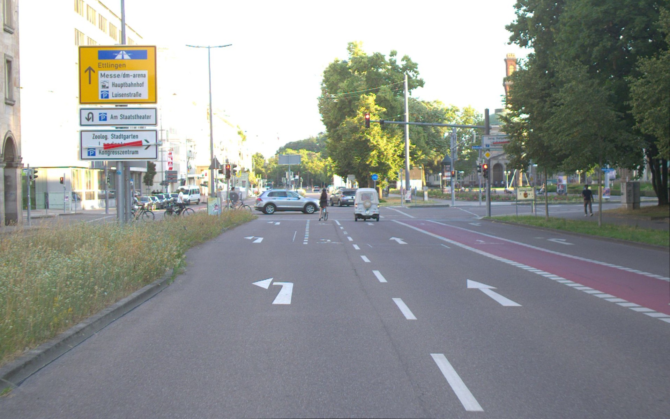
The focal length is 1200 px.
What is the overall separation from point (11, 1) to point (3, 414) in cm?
5753

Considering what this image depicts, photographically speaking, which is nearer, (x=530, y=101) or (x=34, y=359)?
(x=34, y=359)

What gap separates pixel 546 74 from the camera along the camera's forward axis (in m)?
56.4

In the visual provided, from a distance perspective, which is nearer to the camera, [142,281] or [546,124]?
[142,281]

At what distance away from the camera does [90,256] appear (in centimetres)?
1555

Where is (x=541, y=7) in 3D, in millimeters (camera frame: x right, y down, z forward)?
(11073, -10437, 63487)

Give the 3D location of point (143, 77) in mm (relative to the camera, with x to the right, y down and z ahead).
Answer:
(-4802, -3236, 30427)

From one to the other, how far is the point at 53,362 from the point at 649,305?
29.1 ft

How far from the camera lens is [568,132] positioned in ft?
180

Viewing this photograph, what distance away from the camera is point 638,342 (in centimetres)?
1210

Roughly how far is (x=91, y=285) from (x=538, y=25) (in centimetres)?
4732

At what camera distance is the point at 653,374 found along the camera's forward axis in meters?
10.0

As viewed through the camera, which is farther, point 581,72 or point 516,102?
point 516,102

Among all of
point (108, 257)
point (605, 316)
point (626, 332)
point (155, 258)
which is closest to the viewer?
point (626, 332)

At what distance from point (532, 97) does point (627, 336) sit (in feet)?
144

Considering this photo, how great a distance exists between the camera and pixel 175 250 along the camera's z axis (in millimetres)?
19869

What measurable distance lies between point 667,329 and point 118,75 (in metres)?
20.0

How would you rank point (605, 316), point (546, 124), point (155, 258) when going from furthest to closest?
point (546, 124) → point (155, 258) → point (605, 316)

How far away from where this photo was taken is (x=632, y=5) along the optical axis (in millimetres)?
44770

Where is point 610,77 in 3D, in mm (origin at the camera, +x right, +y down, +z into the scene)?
(12623, -5773, 54440)

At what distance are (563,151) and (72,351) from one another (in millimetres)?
45857

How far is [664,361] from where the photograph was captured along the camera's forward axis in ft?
35.6

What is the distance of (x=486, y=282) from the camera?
1981 centimetres
